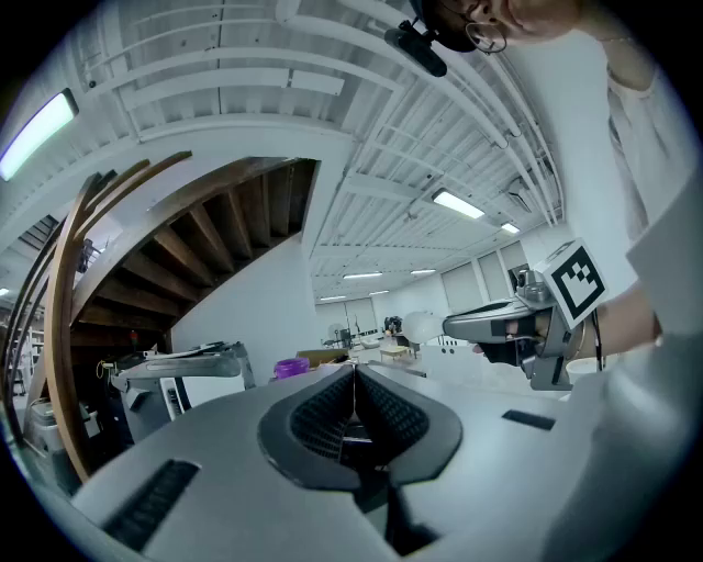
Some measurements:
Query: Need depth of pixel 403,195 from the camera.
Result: 1778 mm
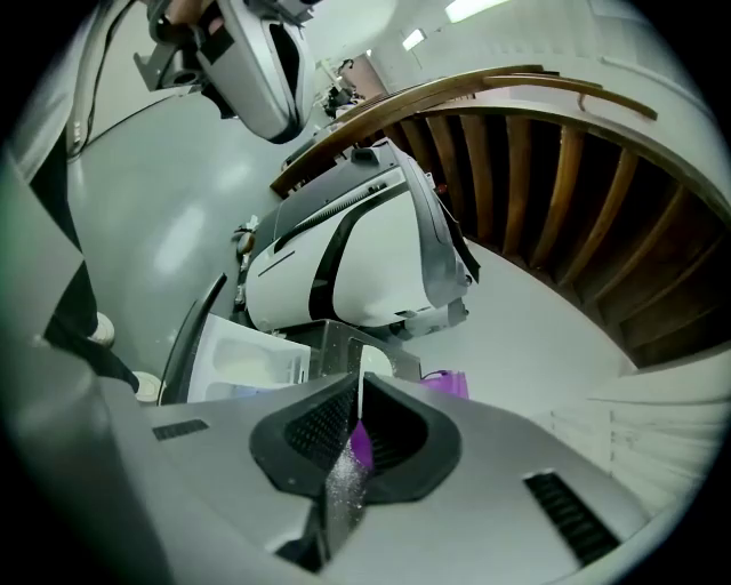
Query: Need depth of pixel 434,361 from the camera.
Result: 1518 mm
